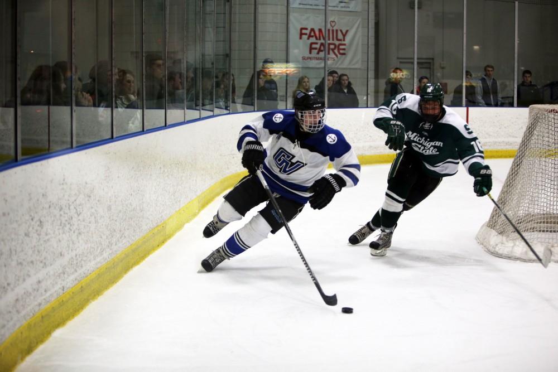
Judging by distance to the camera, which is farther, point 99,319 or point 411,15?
point 411,15

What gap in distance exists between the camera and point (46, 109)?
572 centimetres

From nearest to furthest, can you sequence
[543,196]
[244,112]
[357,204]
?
[543,196] < [357,204] < [244,112]

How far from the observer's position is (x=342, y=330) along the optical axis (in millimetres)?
5733

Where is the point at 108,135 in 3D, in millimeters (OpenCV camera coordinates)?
(-928, -277, 7346)

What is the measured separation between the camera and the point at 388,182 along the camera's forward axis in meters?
8.84

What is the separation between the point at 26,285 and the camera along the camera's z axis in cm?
492

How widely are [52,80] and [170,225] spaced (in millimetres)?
3646

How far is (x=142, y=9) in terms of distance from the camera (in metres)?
8.96

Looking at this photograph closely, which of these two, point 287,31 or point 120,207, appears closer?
point 120,207

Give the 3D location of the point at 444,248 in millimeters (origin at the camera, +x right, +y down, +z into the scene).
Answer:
(1120, 423, 9130)

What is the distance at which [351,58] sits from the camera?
20041mm

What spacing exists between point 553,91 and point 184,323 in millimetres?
16775

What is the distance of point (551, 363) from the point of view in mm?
4984

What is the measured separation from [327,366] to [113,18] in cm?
335

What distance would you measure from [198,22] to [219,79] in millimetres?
2290

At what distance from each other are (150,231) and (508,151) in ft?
42.0

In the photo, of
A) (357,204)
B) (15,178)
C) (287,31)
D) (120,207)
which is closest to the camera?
(15,178)

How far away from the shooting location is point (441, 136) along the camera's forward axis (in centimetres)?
835

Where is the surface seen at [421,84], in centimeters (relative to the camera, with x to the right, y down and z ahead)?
(215, -153, 2030)

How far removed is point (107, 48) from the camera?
748 centimetres

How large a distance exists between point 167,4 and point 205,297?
4079 mm

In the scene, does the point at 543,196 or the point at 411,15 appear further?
the point at 411,15
